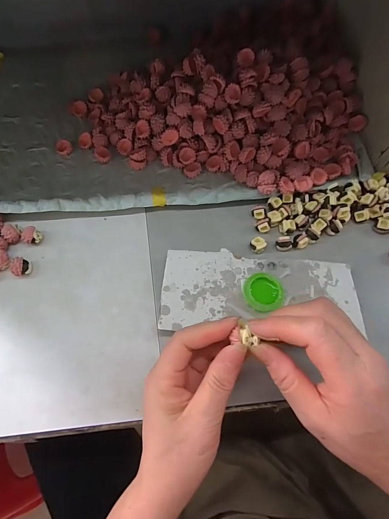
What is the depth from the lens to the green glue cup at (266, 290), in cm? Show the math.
Opposite edges: (243, 293), (284, 293)
True span parallel to the image plane: about 4.1 cm
Span in the image = 284 - 243 = 41 px
Focal length: about 300 px
Distance = focal length * true span / span in the image = 300 * 4.1 / 41 = 30.0 cm
